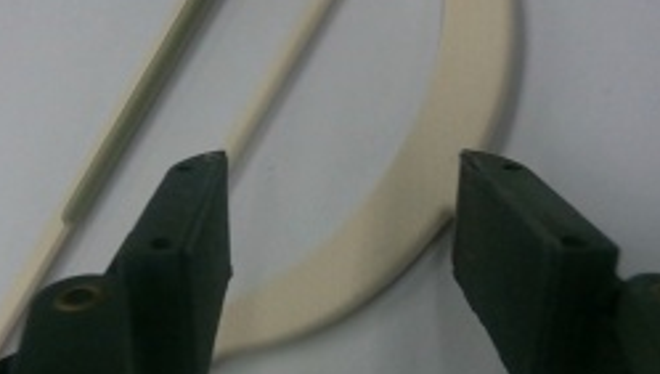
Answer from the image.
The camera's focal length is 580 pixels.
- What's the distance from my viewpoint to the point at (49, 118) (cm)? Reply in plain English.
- Seen from the camera, the point at (49, 118) lies at a depth of 23.7 cm.
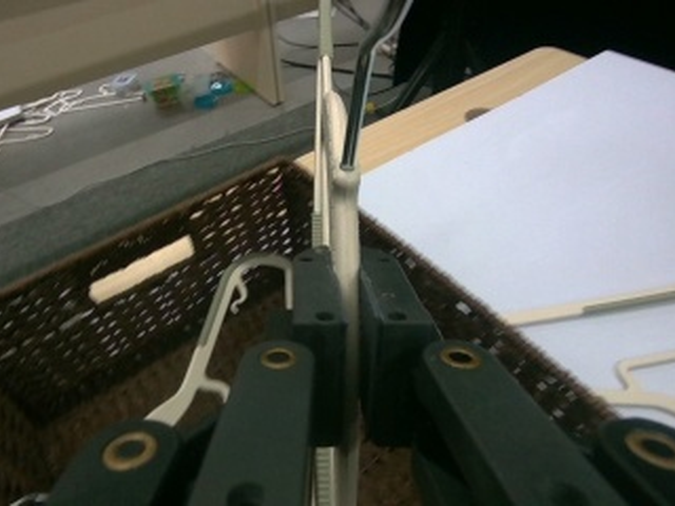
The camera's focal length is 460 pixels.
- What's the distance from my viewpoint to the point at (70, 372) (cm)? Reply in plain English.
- Seen from the camera, the point at (70, 372) lies at a depth of 32.7 cm.
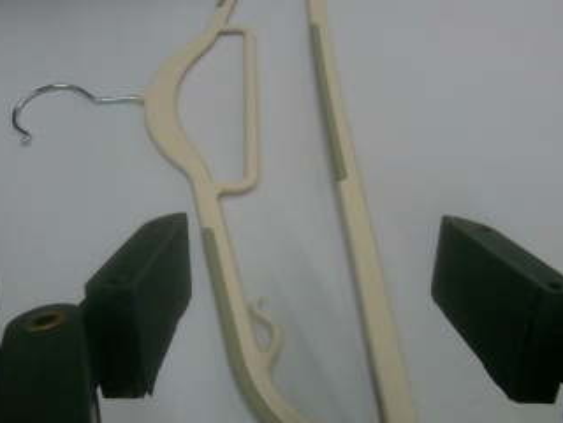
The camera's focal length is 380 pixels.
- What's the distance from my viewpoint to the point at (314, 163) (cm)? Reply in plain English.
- Seen from the camera, the point at (314, 163) lies at a depth of 22.1 cm.
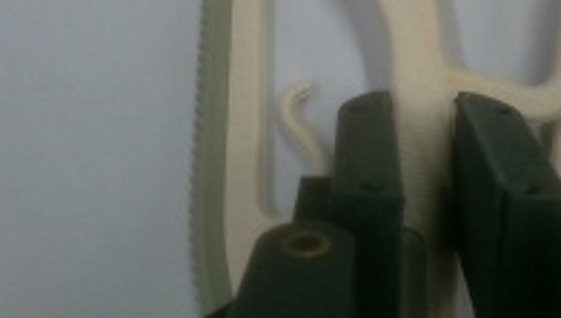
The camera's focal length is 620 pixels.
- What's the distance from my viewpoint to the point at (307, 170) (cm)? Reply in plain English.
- Seen from the camera, the point at (307, 170) lies at a depth of 9.5 cm.
